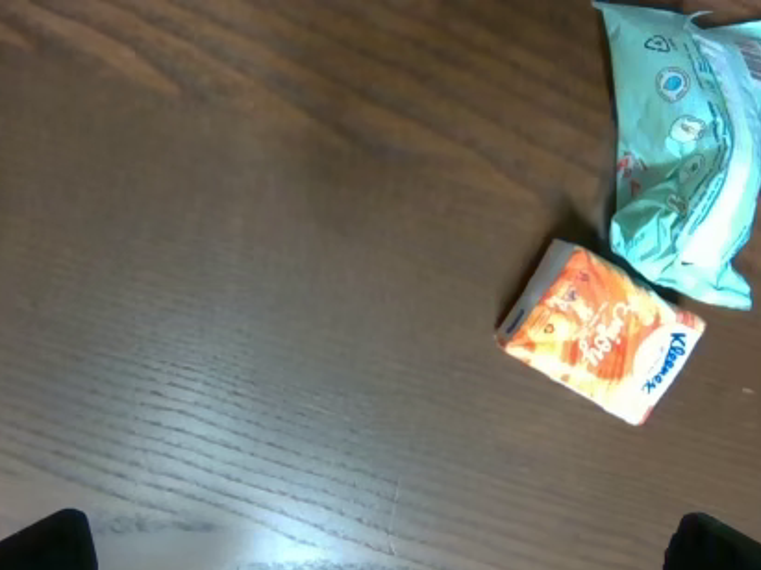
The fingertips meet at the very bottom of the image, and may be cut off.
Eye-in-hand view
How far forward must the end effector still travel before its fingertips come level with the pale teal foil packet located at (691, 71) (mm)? 179 mm.
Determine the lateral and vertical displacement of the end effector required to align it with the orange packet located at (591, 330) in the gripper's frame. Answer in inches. Right by 3.5 in and down by 1.4 in.
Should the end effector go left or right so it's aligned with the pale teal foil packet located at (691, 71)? Right.
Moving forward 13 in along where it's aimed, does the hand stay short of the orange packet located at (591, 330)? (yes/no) No.
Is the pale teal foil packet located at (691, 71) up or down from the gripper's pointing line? Up.
